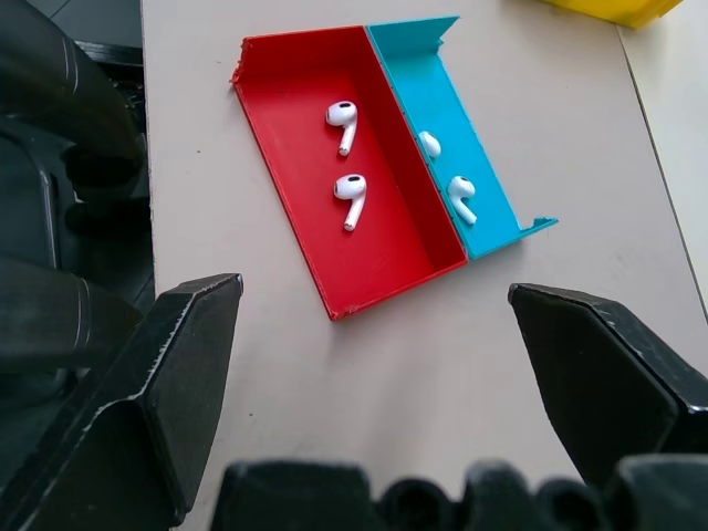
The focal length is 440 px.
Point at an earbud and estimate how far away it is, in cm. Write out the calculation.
Pixel: (350, 187)
Edge pixels: (350, 175), (350, 230)
Apparent size = 230 - 175 = 55 px
Real size: about 3.1 cm
Distance = focal length * real size / apparent size = 440 * 3.1 / 55 = 24.8 cm
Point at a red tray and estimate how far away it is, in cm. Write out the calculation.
Pixel: (404, 243)
Edge pixels: (290, 34), (400, 291)
Apparent size = sqrt((400 - 290)^2 + (291 - 34)^2) = 280 px
Real size: about 14.7 cm
Distance = focal length * real size / apparent size = 440 * 14.7 / 280 = 23.1 cm
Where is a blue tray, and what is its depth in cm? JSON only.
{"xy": [406, 47], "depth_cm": 27.6}
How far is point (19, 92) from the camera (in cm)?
40.1
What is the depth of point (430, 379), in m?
0.225
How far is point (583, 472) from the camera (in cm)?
7.7
